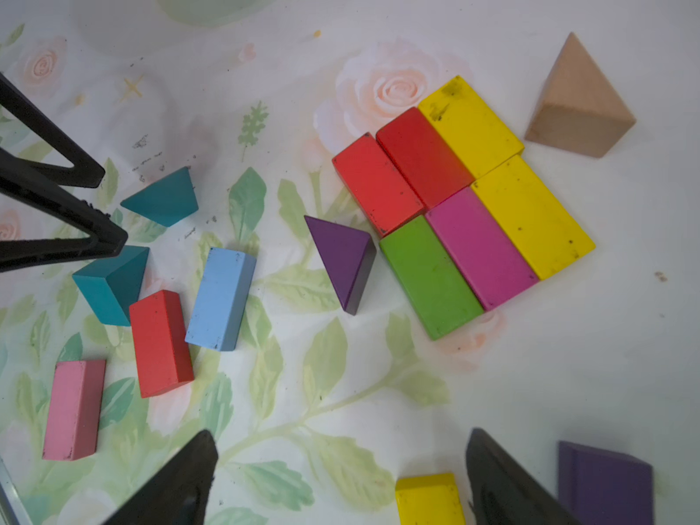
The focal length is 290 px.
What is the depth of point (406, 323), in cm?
17.2
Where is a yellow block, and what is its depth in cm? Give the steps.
Location: (427, 498)
Edge pixels: (397, 505), (459, 498)
Size in the image = √((459 - 397)² + (505 - 498)²) = 62 px
Actual size ≈ 3.0 cm
Depth = focal length × actual size / size in the image = 290 × 3.0 / 62 = 14.0 cm
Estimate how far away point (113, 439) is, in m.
0.204
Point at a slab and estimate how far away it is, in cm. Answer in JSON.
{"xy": [463, 204], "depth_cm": 16.3}
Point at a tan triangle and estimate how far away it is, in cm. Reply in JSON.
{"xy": [579, 104], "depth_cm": 14.5}
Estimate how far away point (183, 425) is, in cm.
19.3
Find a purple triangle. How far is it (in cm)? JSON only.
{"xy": [343, 260], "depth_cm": 15.8}
